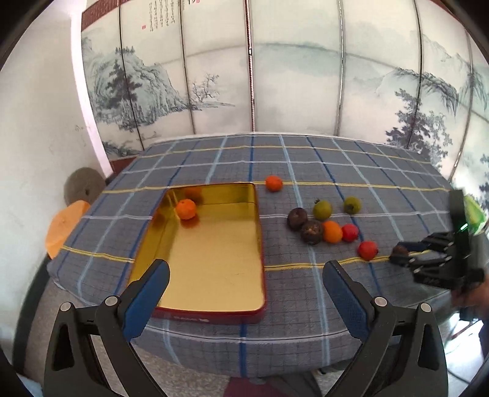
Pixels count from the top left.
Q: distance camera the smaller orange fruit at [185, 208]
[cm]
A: 33.5cm
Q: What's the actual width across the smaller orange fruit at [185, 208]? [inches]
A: 1.5in
